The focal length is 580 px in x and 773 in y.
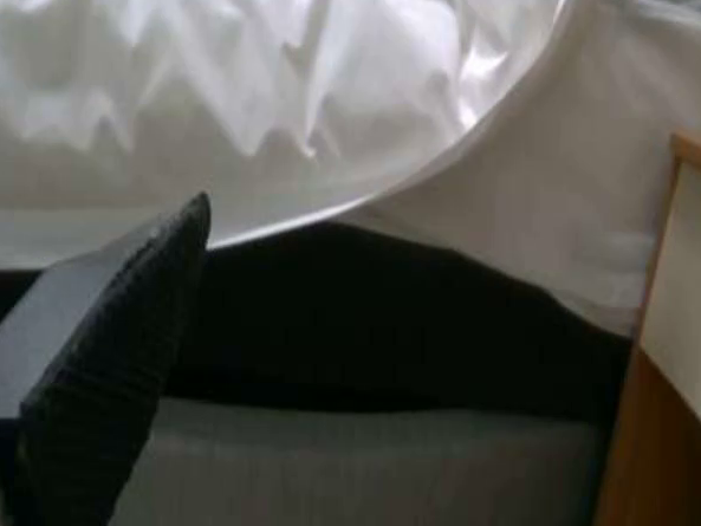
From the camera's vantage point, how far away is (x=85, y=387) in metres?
0.084

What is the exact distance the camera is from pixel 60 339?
8.2 centimetres

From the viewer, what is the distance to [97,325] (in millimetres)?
86

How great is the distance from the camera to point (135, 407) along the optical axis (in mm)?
97

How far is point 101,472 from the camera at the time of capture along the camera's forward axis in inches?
3.52

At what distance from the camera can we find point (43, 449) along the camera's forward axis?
7.7cm

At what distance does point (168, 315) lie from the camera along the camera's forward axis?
0.106 meters

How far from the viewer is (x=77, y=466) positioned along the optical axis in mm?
84

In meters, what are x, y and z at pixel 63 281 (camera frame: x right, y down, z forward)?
(-0.043, 0.002, 0.094)

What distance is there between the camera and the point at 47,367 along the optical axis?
0.078m
